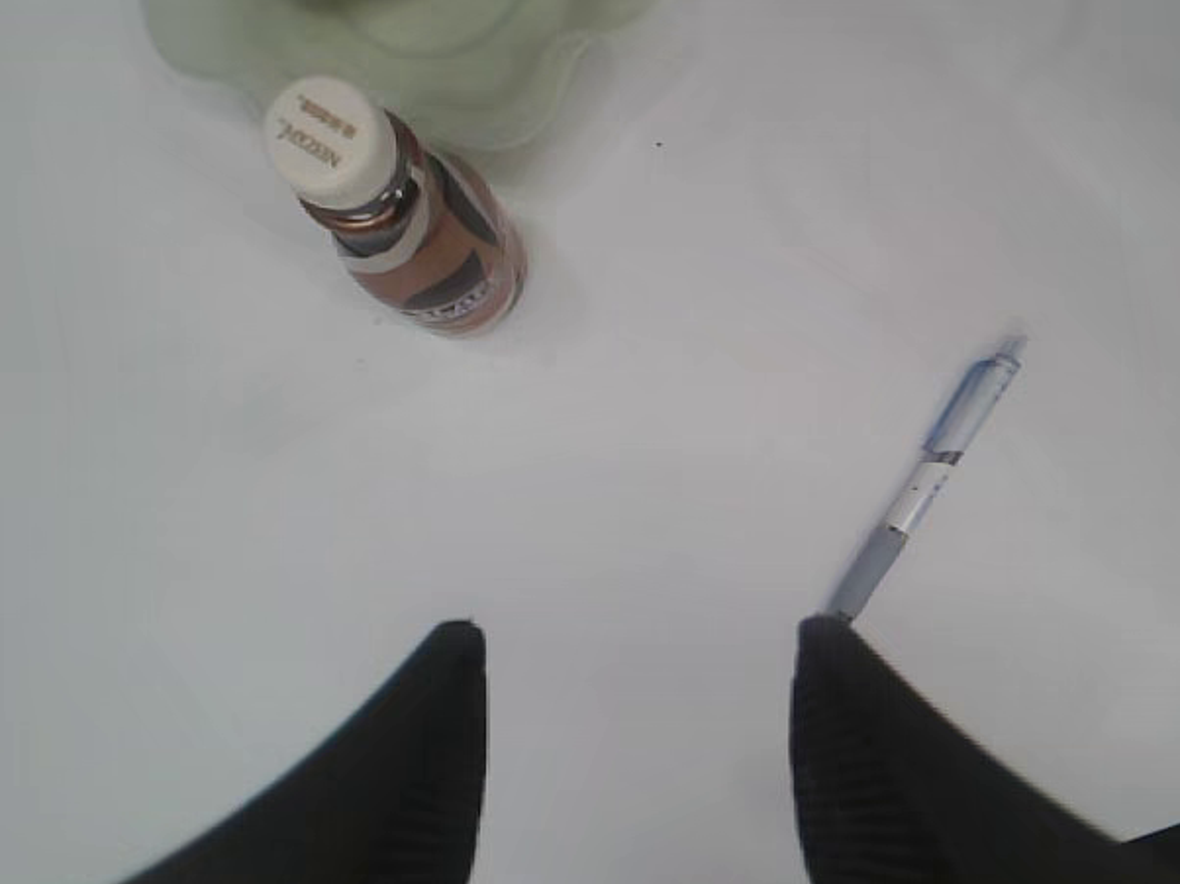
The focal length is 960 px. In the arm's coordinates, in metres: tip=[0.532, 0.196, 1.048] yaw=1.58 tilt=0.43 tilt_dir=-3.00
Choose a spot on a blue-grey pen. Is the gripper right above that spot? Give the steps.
Blue-grey pen: at (986, 379)
Going straight down, the gripper lands at: (672, 554)
Offset right in the picture ≈ 0.127 m
Offset up in the picture ≈ 0.073 m
Picture right, in the arm's axes = (cos(yaw), sin(yaw)) = (cos(1.58), sin(1.58)) = (-0.009, 1.000)
Picture up, in the arm's axes = (-sin(yaw), cos(yaw)) = (-1.000, -0.009)
Move = offset right × picture right + offset up × picture up = 0.127 × (-0.009, 1.000) + 0.073 × (-1.000, -0.009) = (-0.074, 0.126) m
Target = tip + move = (0.532, 0.196) + (-0.074, 0.126) = (0.458, 0.322) m
Length of the move = √((-0.074)² + 0.126²) = 0.146 m
Lined up (within 0.02 m)? 0.146 ≥ 0.02, so no
